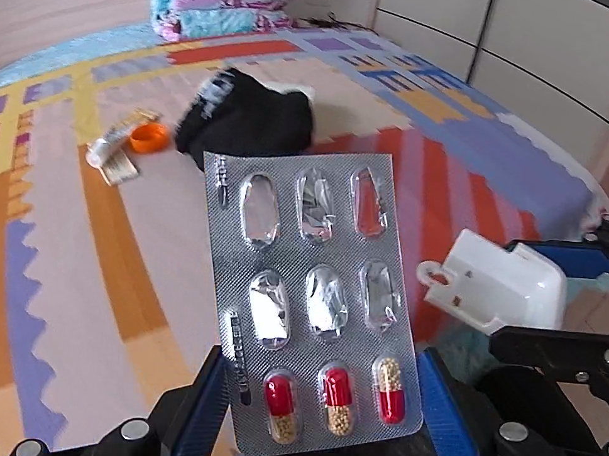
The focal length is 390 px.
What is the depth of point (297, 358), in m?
0.110
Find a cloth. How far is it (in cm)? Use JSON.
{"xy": [235, 117], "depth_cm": 22.8}
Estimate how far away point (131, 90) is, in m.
0.338
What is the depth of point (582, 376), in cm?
11.2
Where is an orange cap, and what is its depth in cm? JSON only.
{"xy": [151, 137], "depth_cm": 27.5}
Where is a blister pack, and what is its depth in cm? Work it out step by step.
Pixel: (315, 335)
Opposite edges: (216, 307), (403, 284)
Size in the image = sqrt((403 - 216)^2 + (307 - 284)^2) = 188 px
Actual size: about 5.8 cm
Distance = focal length * actual size / size in the image = 390 * 5.8 / 188 = 12.0 cm
